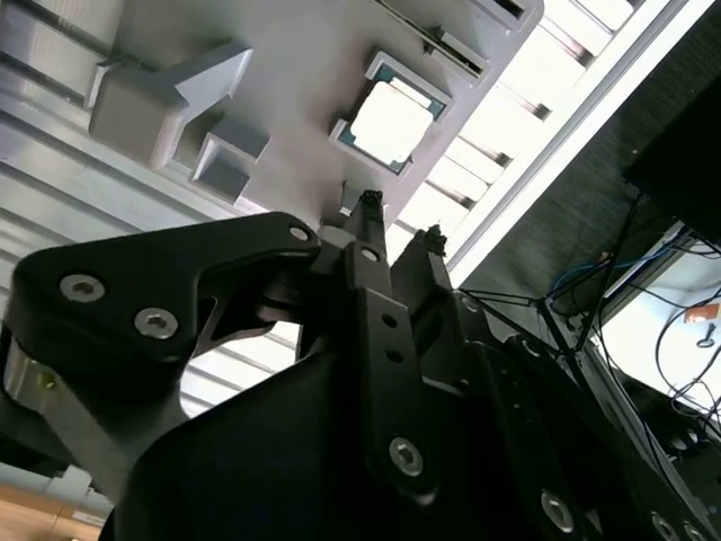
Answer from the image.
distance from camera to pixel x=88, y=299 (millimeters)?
68 millimeters
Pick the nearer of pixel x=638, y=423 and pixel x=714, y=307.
pixel x=638, y=423
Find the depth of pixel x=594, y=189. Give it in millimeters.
1229 millimeters
